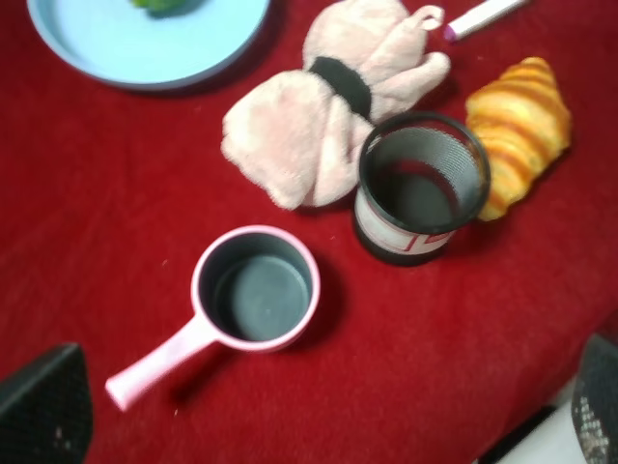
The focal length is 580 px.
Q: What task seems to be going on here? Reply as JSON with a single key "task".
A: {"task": "unclear, possibly picking up or sorting items on a red cloth"}
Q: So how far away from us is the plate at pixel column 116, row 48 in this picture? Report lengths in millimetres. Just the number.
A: 515
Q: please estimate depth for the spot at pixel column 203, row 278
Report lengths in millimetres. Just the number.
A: 413
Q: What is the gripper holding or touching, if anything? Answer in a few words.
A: Nothing, as far as visible
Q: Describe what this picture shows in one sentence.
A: A red surface holds a pink-handled pan, a black mesh cup, a bundled pale pink cloth or plush item, a toy-like croissant, a light blue plate with something green on it, and a white pen-like item.
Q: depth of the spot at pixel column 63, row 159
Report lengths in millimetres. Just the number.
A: 489
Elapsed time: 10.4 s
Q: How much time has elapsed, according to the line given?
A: The elapsed time is 10.4 s.
